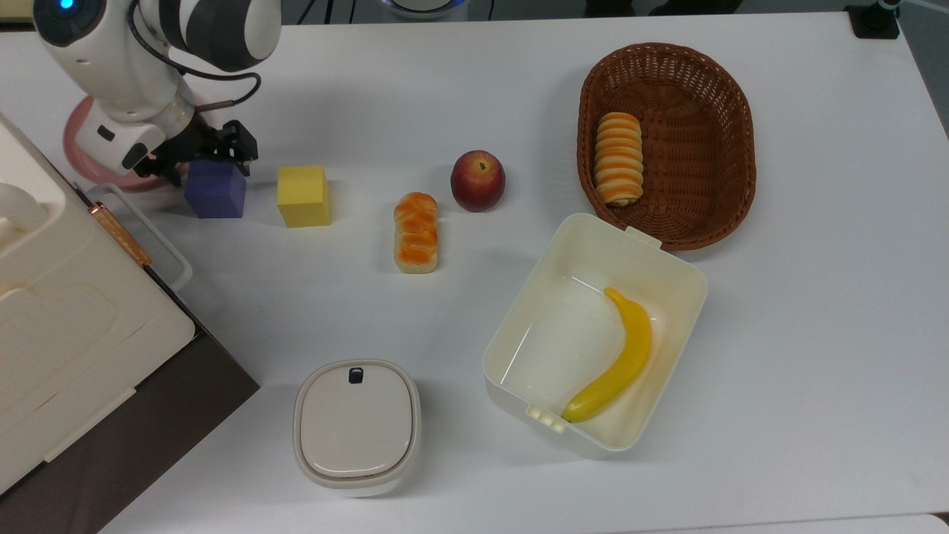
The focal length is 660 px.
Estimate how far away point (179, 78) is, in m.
0.700
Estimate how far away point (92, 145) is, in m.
0.698
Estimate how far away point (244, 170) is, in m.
0.888
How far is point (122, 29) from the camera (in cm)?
59.3
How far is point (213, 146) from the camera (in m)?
0.816
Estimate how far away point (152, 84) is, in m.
0.654
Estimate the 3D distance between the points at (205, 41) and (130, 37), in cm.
6.4
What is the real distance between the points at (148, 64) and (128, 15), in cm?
4.9
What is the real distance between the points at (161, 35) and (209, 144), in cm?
17.6
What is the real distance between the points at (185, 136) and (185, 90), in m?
0.059
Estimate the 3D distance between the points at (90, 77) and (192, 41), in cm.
9.6
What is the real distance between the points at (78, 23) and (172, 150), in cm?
20.6
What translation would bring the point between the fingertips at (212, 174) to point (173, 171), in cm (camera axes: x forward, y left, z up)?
-1.9, 4.4, 0.1
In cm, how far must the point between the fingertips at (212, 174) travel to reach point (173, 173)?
4.9
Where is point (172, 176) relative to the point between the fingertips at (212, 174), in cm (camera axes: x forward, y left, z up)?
-3.0, 4.1, -0.7
